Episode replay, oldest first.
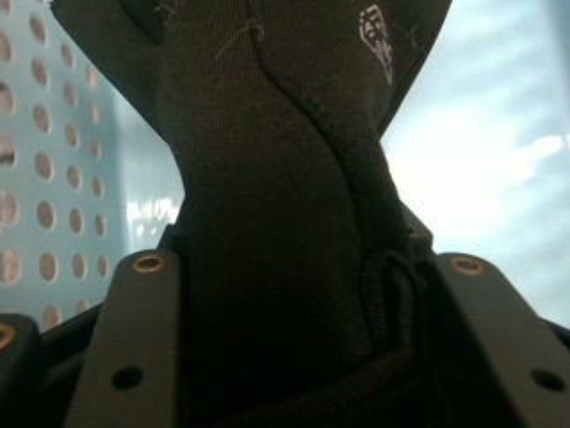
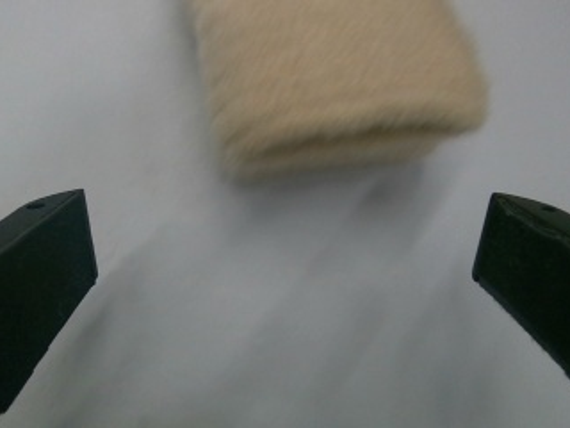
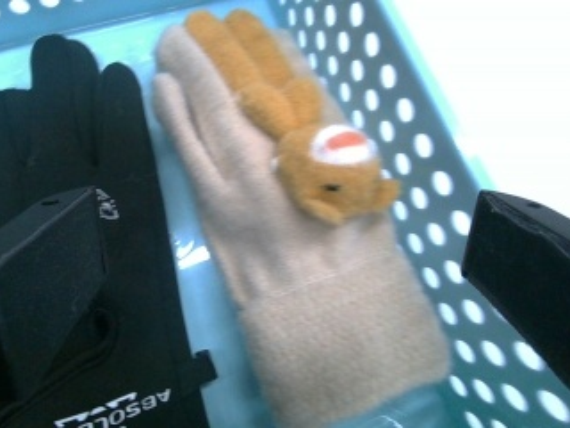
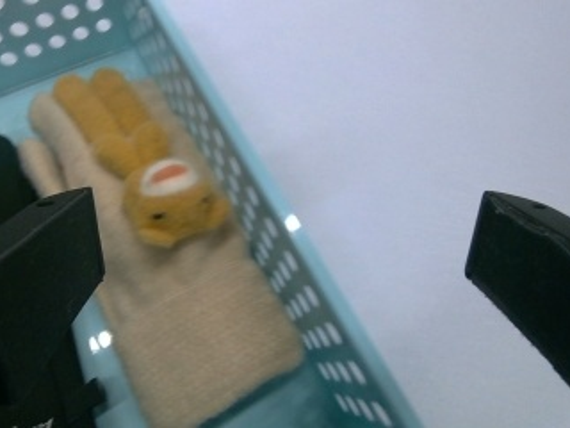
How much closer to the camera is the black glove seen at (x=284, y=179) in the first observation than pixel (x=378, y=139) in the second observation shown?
37 millimeters.

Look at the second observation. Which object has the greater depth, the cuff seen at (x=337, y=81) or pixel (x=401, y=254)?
Pixel (x=401, y=254).

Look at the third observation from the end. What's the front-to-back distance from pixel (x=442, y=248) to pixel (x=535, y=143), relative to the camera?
25 millimeters.

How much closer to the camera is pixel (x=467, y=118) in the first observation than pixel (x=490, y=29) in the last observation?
135 millimeters.

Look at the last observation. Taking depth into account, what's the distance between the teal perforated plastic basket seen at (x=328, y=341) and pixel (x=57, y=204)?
113 millimeters.

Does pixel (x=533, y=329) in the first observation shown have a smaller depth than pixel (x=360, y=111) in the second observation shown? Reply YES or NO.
YES.

